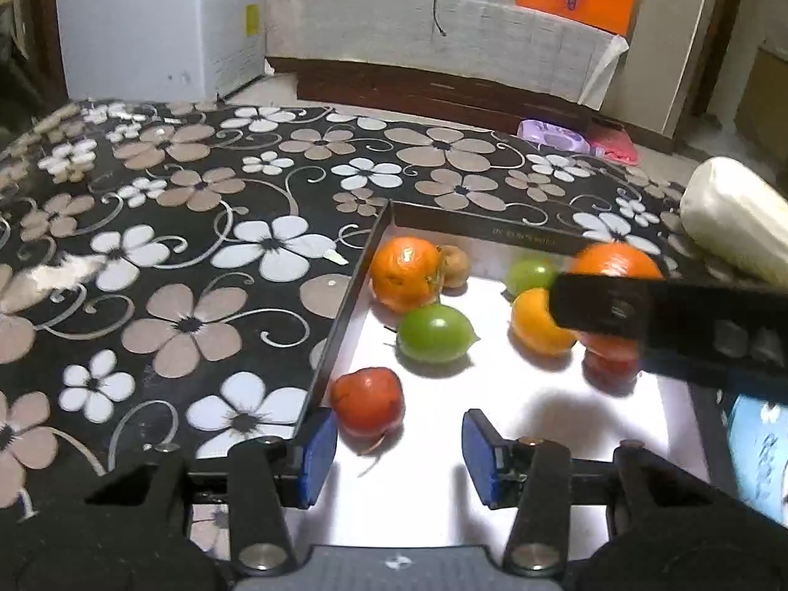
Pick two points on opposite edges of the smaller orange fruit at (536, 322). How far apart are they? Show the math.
True size ≈ 3.7 cm
Edge pixels: (520, 294), (557, 355)
Size in pixels = √((557 − 520)² + (355 − 294)²) = 71 px
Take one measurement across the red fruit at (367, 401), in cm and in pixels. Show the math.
True size ≈ 2.8 cm
Edge pixels: (361, 369), (375, 438)
Size in pixels = √((375 − 361)² + (438 − 369)²) = 70 px
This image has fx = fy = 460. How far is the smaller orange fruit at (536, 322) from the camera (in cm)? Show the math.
Distance = focal length × true size ÷ size in pixels = 460 × 3.7 ÷ 71 = 24.0 cm
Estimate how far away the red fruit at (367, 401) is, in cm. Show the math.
Distance = focal length × true size ÷ size in pixels = 460 × 2.8 ÷ 70 = 18.4 cm
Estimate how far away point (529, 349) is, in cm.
24.0
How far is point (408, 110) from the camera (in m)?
1.65
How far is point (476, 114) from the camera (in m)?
1.60
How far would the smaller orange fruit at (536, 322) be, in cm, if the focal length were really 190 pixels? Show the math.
Distance = focal length × true size ÷ size in pixels = 190 × 3.7 ÷ 71 = 9.9 cm
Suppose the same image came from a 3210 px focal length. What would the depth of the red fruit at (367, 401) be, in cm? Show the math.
Distance = focal length × true size ÷ size in pixels = 3210 × 2.8 ÷ 70 = 128.4 cm
